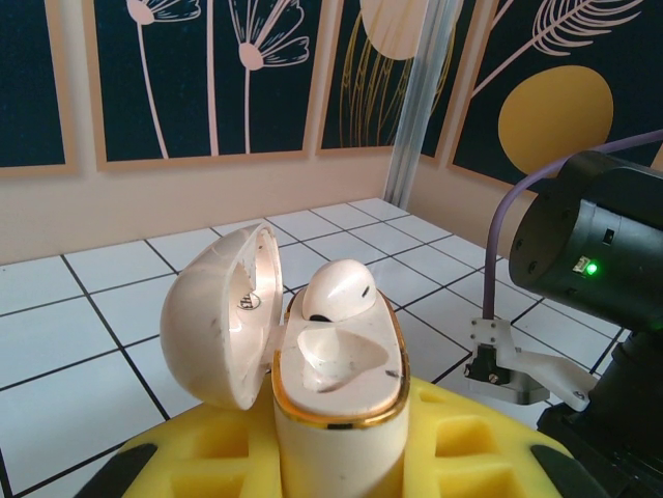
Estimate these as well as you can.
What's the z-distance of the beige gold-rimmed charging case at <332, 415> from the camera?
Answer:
~5.9 cm.
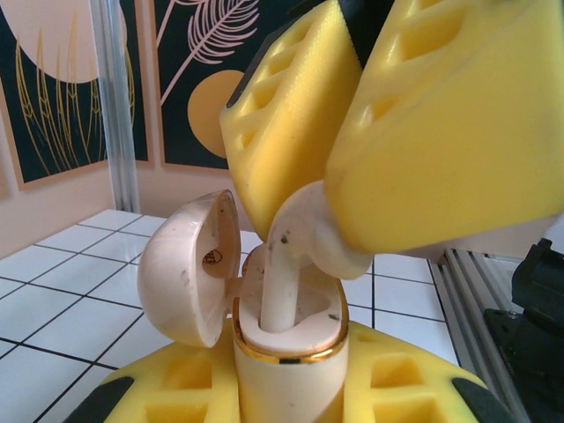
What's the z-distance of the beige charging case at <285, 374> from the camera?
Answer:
~6.2 cm.
